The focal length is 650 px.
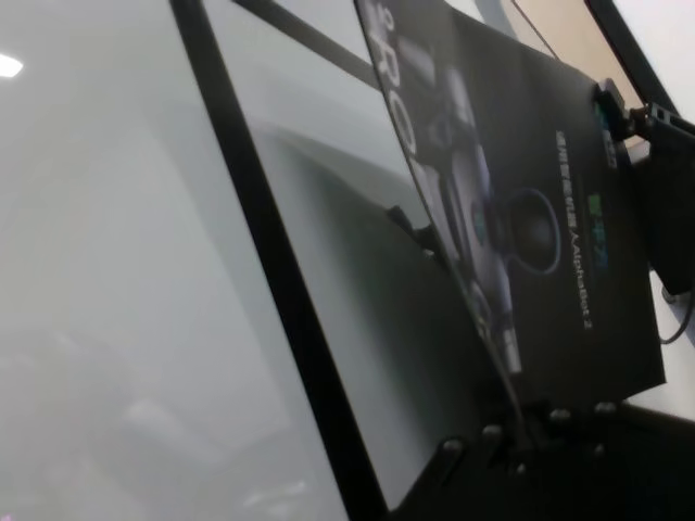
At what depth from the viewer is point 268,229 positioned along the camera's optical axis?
173mm

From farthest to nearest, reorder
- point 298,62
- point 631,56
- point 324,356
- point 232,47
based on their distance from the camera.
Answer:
point 631,56
point 298,62
point 232,47
point 324,356

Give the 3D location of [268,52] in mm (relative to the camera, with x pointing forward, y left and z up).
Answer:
(217, 29, 73)

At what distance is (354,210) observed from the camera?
0.709ft

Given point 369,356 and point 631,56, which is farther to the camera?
point 631,56

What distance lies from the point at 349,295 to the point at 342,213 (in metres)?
0.032

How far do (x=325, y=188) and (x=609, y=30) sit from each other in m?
1.455

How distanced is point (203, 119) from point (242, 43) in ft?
0.146

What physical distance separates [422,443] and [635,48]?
1.471 meters

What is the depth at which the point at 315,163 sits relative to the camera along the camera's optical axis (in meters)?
0.208

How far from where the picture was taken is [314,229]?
19.0cm

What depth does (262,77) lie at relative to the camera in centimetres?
20.6

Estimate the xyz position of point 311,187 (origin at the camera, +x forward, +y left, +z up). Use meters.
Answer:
(0.199, 0.014, 0.026)

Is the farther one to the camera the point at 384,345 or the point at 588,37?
the point at 588,37

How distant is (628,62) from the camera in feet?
4.753

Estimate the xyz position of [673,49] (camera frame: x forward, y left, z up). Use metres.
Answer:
(1.378, -0.666, 0.468)

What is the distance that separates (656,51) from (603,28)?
126 mm

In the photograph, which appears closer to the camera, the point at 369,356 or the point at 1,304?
the point at 1,304

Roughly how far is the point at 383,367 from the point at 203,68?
0.098 m

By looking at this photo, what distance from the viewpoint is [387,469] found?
0.554ft

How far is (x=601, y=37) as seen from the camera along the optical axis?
4.789 ft

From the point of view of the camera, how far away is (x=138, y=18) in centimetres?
17.1

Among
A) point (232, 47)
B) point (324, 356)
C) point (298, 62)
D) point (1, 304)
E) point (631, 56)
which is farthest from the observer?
point (631, 56)
